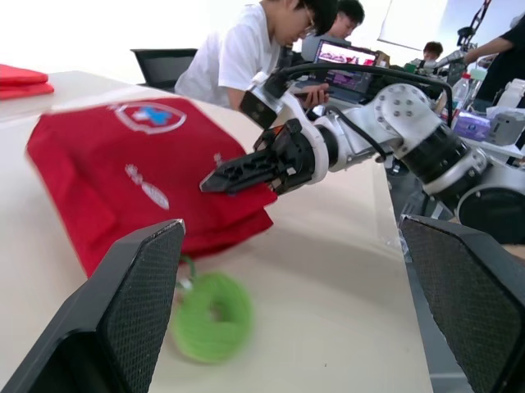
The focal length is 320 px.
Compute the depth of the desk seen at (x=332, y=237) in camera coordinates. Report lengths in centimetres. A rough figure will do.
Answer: 37 cm.
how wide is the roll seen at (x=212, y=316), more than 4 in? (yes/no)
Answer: No.
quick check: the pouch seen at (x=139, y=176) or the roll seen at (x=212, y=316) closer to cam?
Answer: The roll.
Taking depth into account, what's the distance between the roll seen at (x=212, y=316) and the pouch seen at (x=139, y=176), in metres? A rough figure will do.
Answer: 0.14 m.
